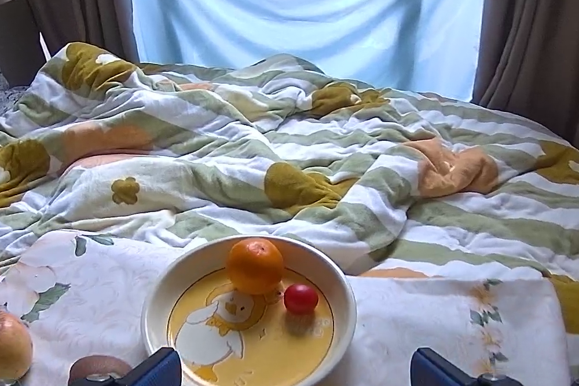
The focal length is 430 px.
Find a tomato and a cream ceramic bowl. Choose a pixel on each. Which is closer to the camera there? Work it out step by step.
Tomato: at (301, 299), depth: about 40.7 cm
Cream ceramic bowl: at (208, 258), depth: about 45.3 cm
Depths: 40.7 < 45.3
Closer: tomato
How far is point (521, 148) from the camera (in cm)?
96.3
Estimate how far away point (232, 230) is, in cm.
80.2
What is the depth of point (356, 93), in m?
1.22
